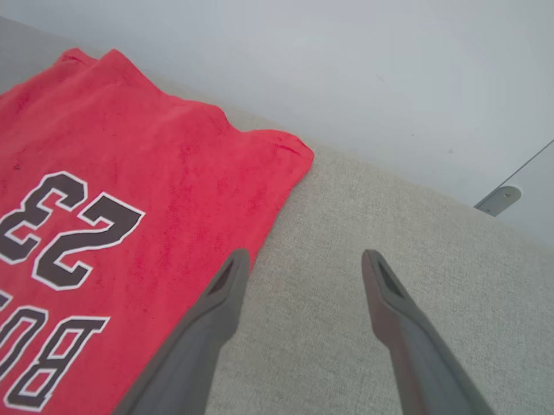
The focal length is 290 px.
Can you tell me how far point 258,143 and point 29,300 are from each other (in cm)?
22.8

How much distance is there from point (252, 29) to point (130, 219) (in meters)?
0.32

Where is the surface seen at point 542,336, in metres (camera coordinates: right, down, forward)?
(0.253, 0.124, 0.245)

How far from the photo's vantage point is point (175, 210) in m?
0.26

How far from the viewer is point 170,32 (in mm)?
463

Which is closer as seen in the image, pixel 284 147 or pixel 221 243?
pixel 221 243

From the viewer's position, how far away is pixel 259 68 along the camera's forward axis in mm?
450

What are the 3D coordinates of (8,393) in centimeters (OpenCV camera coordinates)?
(-17.1, 11.8, 18.5)

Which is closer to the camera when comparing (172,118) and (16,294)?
(16,294)

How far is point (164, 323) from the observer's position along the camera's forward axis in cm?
21.0

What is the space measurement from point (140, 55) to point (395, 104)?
1.466 ft

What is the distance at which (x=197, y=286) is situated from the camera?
0.735 feet

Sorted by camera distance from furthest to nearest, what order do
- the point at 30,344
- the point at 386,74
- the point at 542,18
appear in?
1. the point at 386,74
2. the point at 542,18
3. the point at 30,344

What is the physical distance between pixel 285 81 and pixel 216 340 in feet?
1.44

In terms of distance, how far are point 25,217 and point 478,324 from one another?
39.5cm

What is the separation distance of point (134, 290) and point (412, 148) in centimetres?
43.1

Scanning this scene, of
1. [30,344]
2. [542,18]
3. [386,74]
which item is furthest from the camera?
[386,74]

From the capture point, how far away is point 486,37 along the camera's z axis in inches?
11.70

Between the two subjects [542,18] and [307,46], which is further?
[307,46]

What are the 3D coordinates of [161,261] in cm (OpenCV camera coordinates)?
(-9.0, 4.2, 23.2)

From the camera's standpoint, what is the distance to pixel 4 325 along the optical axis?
0.665 ft

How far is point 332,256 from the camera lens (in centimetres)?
25.4

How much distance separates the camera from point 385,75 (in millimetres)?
380
